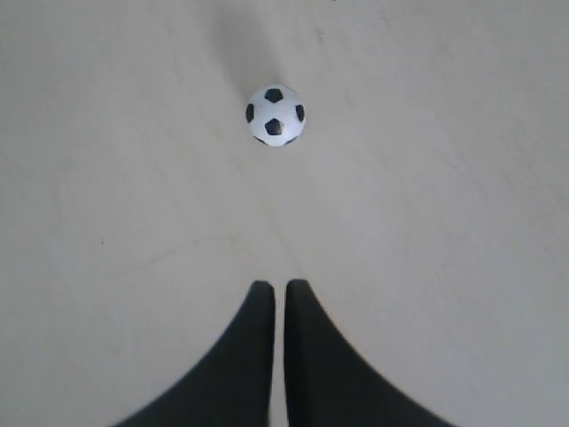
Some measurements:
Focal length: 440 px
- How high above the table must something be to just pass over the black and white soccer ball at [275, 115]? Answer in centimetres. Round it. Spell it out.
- four centimetres
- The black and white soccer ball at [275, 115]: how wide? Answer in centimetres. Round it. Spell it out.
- three centimetres
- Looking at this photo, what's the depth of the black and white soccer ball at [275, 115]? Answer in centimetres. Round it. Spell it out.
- twenty-three centimetres
